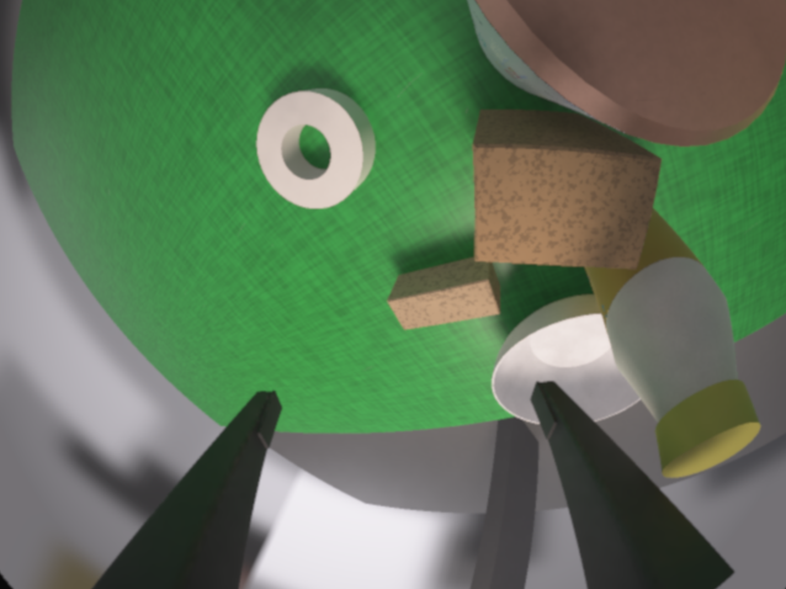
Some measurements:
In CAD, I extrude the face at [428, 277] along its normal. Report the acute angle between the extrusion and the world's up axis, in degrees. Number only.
90
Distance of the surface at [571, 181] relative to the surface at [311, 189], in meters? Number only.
0.139
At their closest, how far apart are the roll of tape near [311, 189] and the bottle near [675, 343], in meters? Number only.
0.111
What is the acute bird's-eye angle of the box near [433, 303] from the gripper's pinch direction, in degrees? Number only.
24
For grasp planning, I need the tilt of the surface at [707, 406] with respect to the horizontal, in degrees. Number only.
90
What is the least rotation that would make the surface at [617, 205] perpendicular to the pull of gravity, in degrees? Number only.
0
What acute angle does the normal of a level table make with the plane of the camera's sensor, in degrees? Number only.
47
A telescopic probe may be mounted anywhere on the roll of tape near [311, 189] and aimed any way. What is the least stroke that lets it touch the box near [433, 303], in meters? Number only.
0.065
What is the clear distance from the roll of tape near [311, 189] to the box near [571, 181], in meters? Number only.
0.058
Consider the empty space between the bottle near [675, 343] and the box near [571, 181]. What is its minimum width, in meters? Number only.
0.007
